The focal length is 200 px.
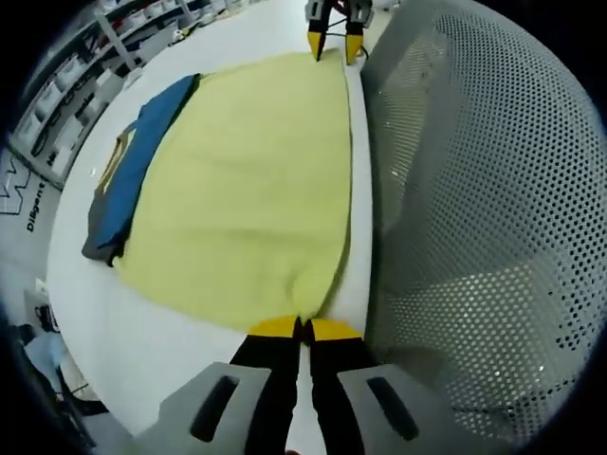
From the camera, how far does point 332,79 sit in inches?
7.81

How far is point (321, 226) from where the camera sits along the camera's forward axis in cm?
14.2

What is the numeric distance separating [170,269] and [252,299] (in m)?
0.086

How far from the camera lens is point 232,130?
0.612 ft

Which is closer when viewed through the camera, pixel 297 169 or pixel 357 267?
pixel 357 267

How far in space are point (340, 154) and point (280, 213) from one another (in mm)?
71

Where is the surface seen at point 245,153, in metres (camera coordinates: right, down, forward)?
(-0.058, -0.069, 0.173)

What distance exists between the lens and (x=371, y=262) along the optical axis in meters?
0.134

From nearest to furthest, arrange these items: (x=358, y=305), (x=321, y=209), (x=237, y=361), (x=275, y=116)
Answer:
(x=237, y=361), (x=358, y=305), (x=321, y=209), (x=275, y=116)

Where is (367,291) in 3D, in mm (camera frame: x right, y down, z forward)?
(40, 43, 126)

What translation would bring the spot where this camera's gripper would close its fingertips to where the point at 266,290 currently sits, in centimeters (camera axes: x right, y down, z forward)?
(-2.6, -0.7, 0.8)

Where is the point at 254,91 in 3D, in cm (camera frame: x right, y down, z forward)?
(-6.7, -17.2, 20.8)

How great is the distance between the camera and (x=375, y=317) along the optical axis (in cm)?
12.6

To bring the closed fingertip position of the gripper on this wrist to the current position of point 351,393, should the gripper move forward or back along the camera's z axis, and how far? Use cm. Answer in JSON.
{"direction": "back", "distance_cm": 7.9}

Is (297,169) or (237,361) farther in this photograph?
(297,169)

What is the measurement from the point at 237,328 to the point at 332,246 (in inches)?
3.57

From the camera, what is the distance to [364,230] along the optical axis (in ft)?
0.455

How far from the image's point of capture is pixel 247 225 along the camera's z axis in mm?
149

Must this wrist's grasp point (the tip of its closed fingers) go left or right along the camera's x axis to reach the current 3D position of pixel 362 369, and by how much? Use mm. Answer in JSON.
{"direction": "right", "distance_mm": 22}

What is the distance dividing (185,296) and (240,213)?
0.277 ft

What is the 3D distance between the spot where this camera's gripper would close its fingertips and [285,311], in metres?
0.014

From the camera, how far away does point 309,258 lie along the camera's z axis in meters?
0.136

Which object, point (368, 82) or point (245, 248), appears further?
point (368, 82)

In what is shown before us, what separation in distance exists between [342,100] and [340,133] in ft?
0.169

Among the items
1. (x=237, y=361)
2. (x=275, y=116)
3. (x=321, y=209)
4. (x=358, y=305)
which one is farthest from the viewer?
(x=275, y=116)

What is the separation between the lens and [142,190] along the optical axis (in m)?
0.181

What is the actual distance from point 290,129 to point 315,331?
16.8 cm
